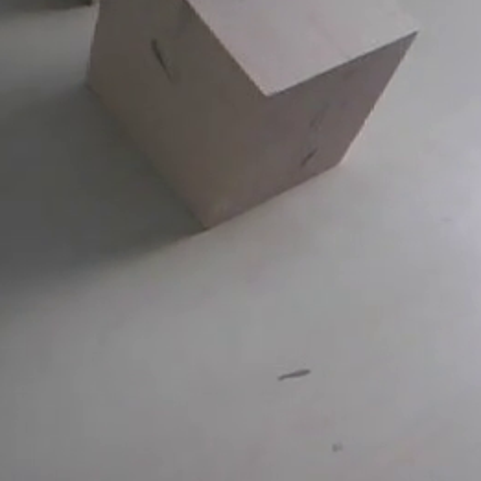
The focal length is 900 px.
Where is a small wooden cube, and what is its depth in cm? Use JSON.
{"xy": [244, 74], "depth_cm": 29.4}
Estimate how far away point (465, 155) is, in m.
0.430
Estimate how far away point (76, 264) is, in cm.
33.1
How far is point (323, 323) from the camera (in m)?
0.359
